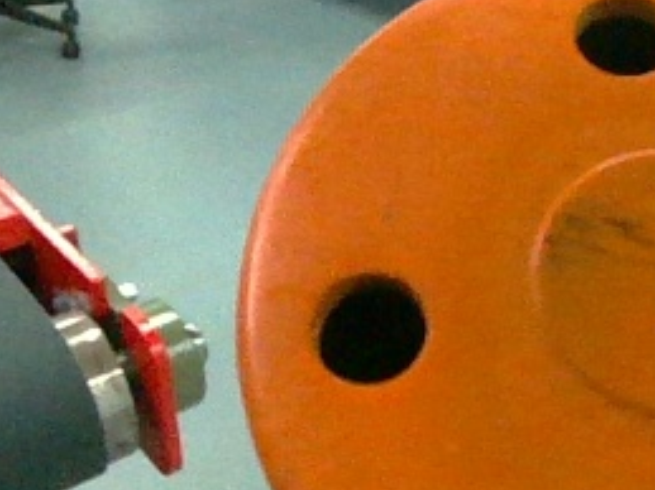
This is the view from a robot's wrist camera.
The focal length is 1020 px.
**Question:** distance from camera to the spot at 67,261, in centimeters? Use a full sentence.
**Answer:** Relative to the camera, the spot at 67,261 sits at a depth of 59.4 centimeters.

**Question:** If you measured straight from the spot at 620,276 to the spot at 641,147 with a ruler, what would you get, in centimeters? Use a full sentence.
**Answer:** The estimated distance from the spot at 641,147 to the spot at 620,276 is 1.1 centimeters.

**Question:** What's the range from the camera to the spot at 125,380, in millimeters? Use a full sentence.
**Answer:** Measured from the camera, the spot at 125,380 is 540 millimeters away.

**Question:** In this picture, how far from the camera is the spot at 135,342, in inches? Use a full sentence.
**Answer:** The camera sees the spot at 135,342 at a depth of 21.2 inches.

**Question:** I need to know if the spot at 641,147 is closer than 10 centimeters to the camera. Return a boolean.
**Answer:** true

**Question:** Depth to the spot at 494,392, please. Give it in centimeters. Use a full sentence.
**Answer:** From the lens, the spot at 494,392 is about 7.6 centimeters away.

